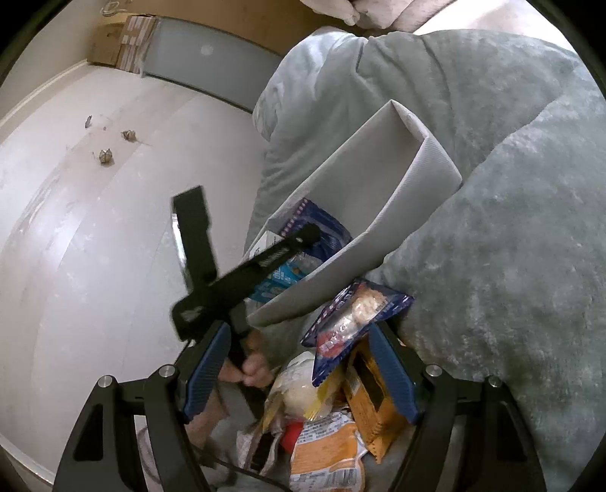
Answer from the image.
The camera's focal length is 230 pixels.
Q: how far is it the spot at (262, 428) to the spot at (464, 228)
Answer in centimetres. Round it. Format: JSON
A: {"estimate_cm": 22}
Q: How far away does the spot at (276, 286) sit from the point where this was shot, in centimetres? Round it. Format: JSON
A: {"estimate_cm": 30}
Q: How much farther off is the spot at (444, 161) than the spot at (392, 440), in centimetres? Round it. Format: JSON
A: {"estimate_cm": 5}
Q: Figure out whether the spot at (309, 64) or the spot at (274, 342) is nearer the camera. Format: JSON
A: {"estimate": "spot at (274, 342)"}
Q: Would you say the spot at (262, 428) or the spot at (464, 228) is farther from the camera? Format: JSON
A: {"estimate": "spot at (262, 428)"}
